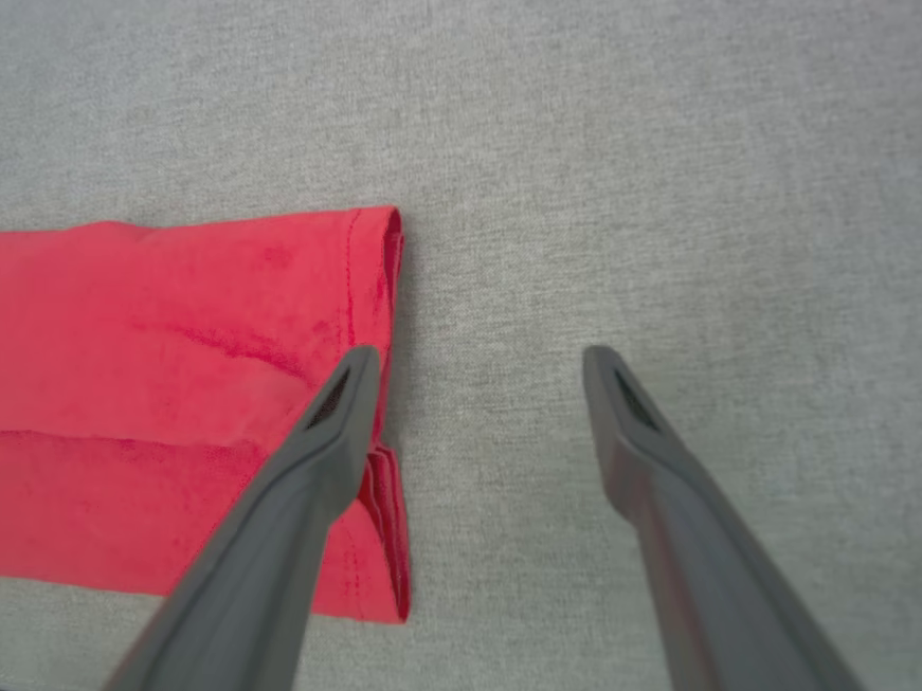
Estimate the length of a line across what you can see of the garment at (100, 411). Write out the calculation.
Real size ~ 14.3 cm
Endpoints: (97, 223), (104, 589)
Size in pixels = sqrt((104 - 97)**2 + (589 - 223)**2) = 366 px
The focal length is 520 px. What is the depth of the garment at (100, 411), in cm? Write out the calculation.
Depth = focal length * real size / size in pixels = 520 * 14.3 / 366 = 20.3 cm
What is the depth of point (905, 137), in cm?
15.5
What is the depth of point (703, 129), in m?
0.17
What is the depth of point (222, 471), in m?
0.18
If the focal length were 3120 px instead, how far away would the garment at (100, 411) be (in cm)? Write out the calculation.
Depth = focal length * real size / size in pixels = 3120 * 14.3 / 366 = 121.9 cm
